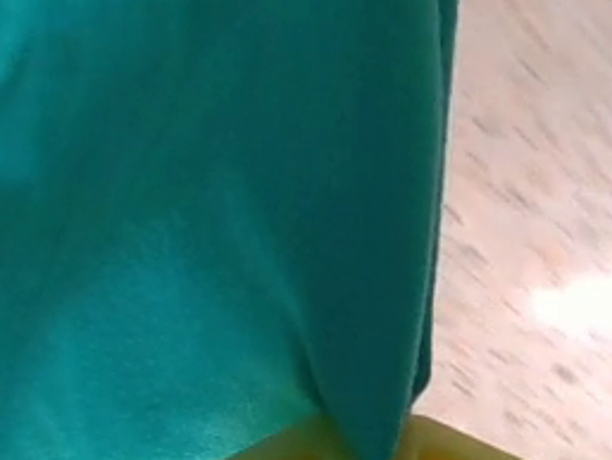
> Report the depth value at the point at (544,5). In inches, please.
About 7 inches
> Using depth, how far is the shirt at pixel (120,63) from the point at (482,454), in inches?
About 6 inches
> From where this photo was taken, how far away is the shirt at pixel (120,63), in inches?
About 8 inches
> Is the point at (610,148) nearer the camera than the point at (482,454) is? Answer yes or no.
No
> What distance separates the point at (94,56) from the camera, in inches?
About 9 inches
